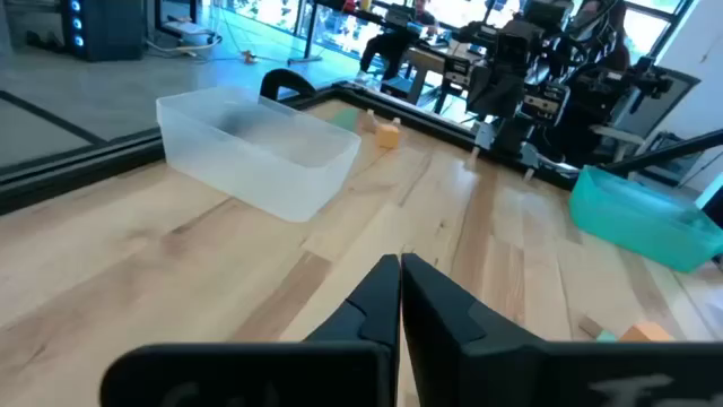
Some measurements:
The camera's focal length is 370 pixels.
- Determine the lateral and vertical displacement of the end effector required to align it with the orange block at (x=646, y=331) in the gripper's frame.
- 21.9 centimeters right, 14.0 centimeters down
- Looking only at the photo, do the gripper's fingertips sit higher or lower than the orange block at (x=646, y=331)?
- Higher
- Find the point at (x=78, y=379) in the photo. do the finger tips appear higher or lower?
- Higher
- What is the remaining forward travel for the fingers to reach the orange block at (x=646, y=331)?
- Roughly 14.7 centimeters
